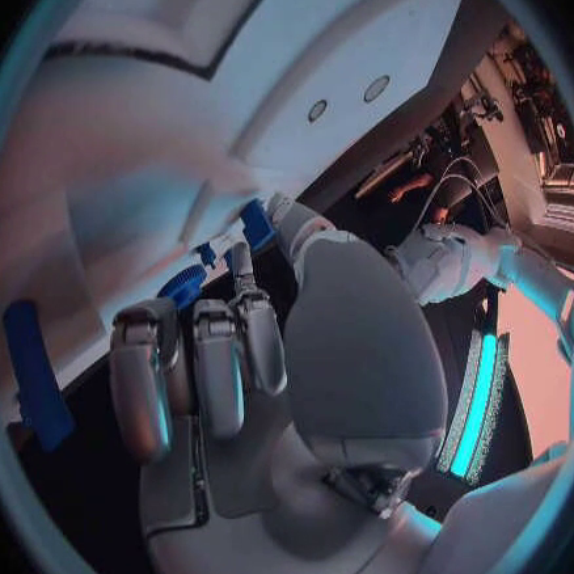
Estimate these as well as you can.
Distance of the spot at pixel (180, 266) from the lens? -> ~15.0 centimeters
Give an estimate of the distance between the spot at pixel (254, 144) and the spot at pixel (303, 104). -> ~2.9 centimeters
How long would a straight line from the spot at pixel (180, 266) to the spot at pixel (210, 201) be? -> ~8.2 centimeters
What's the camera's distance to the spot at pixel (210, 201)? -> ~9.6 centimeters
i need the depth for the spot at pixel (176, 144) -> ~5.0 centimeters
